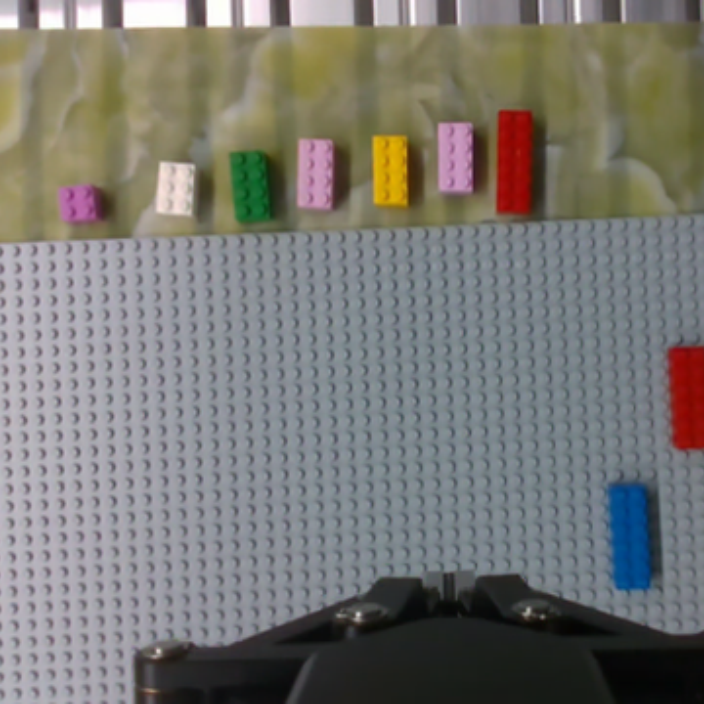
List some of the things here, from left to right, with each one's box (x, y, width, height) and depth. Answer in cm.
purple lego brick: [59, 184, 45, 39], 40.7 cm
white lego brick: [156, 162, 42, 55], 40.9 cm
green lego brick: [231, 151, 41, 72], 40.8 cm
pink lego brick: [297, 139, 37, 70], 41.0 cm
yellow lego brick: [374, 135, 35, 72], 41.1 cm
pink lego brick: [438, 123, 37, 71], 41.2 cm
red lego brick: [497, 110, 37, 105], 41.3 cm
blue lego brick: [608, 485, 43, 106], 40.6 cm

